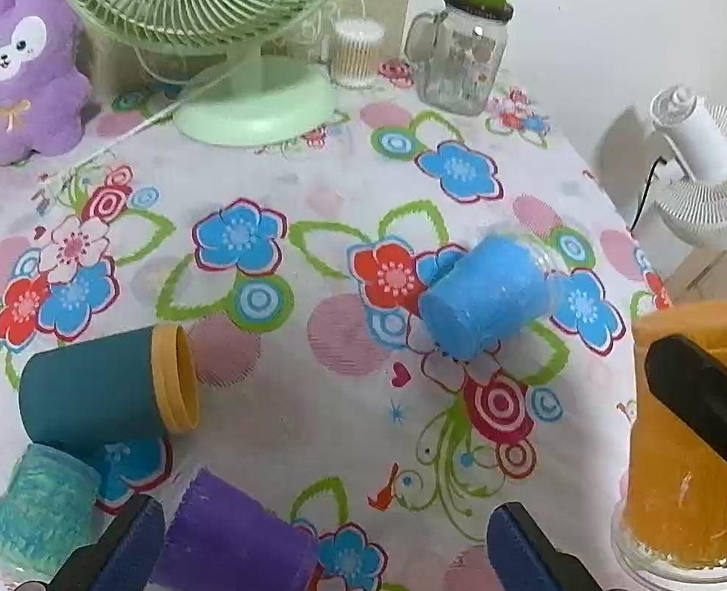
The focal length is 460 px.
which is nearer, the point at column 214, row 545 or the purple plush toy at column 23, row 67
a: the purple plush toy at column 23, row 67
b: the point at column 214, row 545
b: the point at column 214, row 545
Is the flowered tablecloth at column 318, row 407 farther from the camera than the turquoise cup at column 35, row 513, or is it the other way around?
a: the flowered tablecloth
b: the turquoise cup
a: the flowered tablecloth
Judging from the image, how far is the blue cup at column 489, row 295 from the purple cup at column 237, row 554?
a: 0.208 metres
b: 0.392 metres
a: 0.208 metres
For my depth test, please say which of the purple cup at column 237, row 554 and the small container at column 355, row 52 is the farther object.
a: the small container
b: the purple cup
a: the small container
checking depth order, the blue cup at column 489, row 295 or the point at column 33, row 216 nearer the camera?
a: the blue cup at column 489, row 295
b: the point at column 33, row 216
a: the blue cup at column 489, row 295
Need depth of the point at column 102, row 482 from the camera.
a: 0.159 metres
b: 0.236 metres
b: 0.236 metres
